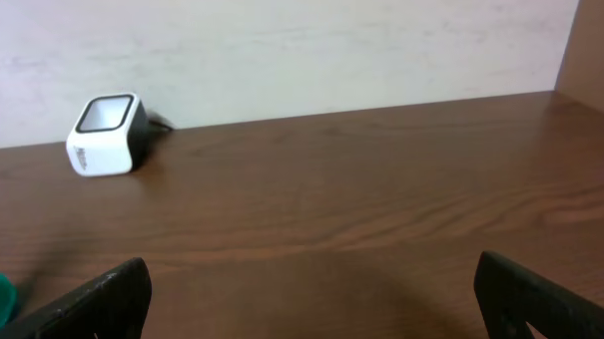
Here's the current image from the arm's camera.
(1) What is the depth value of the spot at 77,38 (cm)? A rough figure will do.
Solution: 51
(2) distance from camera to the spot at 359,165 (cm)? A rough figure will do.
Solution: 45
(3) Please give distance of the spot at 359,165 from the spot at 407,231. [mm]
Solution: 139
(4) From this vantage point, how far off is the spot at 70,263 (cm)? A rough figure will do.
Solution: 33
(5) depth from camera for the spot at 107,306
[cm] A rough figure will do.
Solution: 8
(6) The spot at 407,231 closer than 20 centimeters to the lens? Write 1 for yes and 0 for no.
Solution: 0
